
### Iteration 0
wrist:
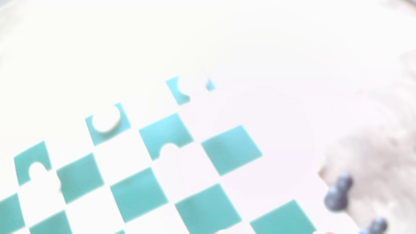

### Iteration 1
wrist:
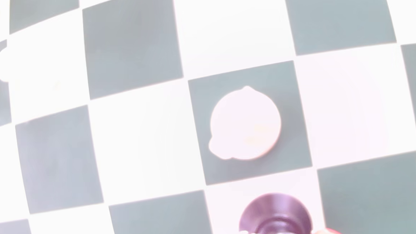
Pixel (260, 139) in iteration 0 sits 29cm from the camera.
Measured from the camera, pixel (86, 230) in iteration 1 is 15cm away.
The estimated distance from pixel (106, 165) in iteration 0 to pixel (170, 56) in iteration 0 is 10cm.
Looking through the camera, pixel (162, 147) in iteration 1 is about 15cm away.
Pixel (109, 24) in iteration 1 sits 15cm from the camera.
